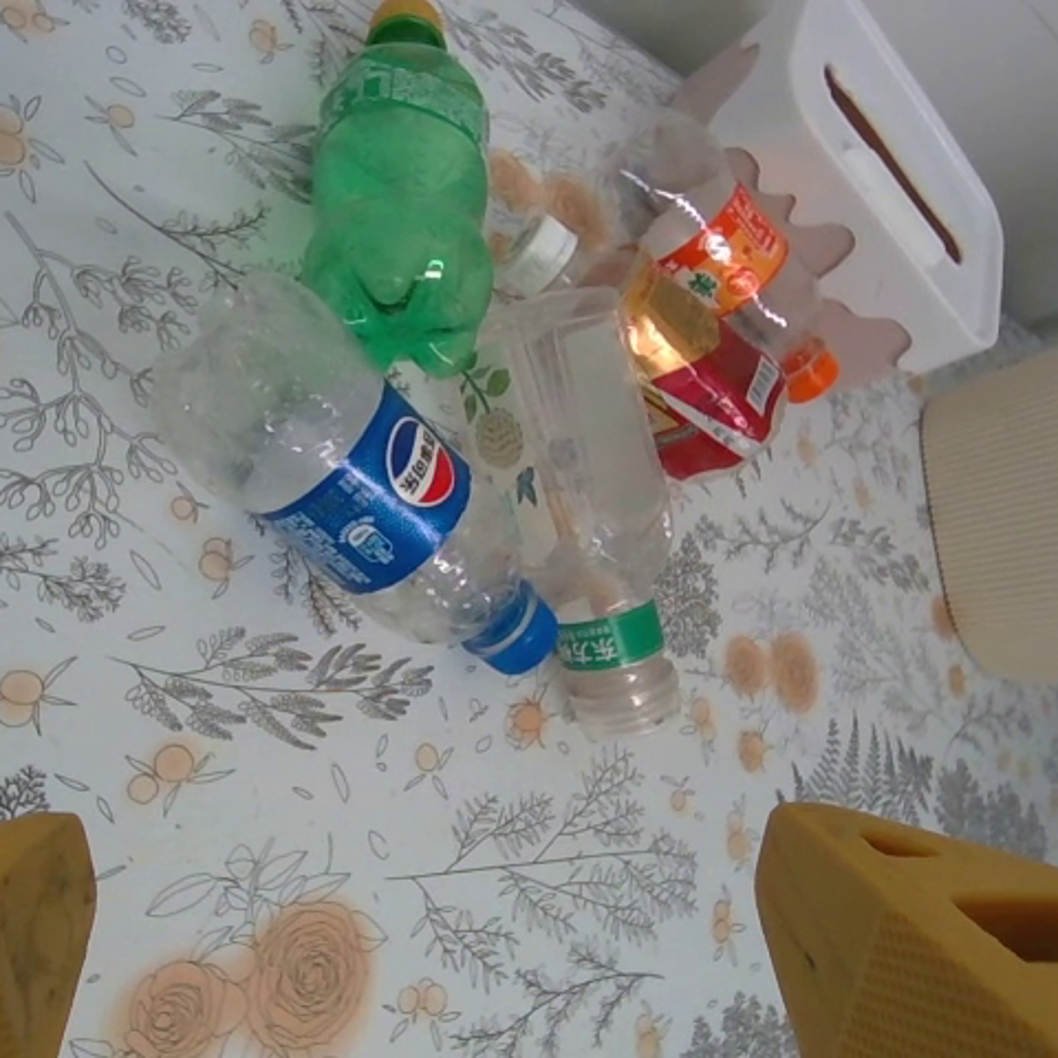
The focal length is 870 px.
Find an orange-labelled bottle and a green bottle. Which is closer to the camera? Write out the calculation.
Orange-labelled bottle: at (735, 241), depth: about 38.3 cm
Green bottle: at (402, 212), depth: about 26.4 cm
Compare the depths: 26.4 < 38.3
Answer: green bottle
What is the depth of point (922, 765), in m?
0.49
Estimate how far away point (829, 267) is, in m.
0.42
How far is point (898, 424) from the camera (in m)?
0.56
